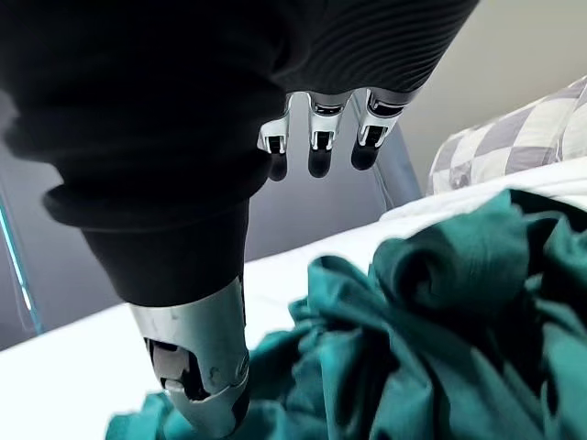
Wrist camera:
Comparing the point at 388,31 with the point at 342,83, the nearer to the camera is the point at 388,31.
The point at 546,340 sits 9.3 cm from the camera.
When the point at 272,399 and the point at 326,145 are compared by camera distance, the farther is the point at 326,145.
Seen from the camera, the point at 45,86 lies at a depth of 4.4 cm.
